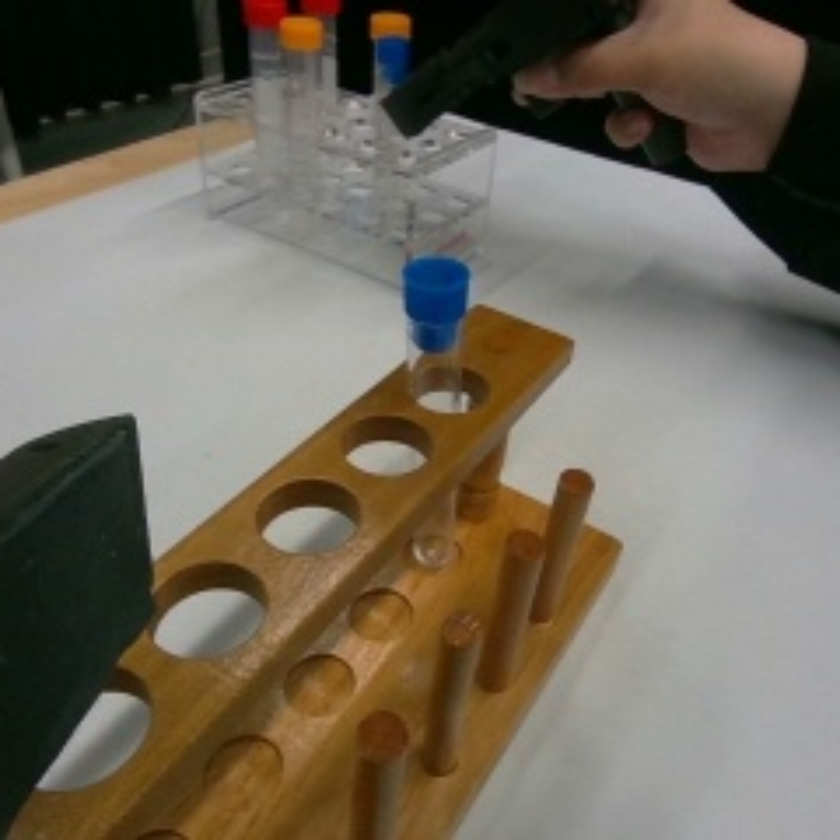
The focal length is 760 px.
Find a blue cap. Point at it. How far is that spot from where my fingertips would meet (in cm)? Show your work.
Where the fingertips would meet: pixel (502, 471), depth ≈ 11.4 cm
Blue cap: pixel (435, 274), depth ≈ 18.3 cm
Forward = object depth − fingertip depth = 18.3 − 11.4 = 6.9 cm
Right of the fingertips ≈ -1.0 cm
Down from the fingertips ≈ -4.3 cm
Straight-line distance = √(forward² + right² + down²) = √(6.9² + (-1.0)² + (-4.3)²) = 8.2 cm
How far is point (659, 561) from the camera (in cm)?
27.9
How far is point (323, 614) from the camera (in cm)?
15.3
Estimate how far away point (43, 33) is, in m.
2.13
